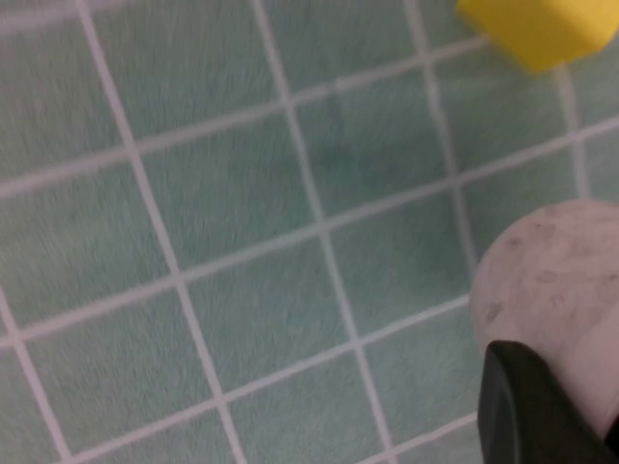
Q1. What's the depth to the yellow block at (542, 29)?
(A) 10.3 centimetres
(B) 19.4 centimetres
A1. B

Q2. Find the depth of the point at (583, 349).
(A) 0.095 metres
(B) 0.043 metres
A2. A

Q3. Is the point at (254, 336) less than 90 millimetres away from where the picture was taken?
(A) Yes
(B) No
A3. B

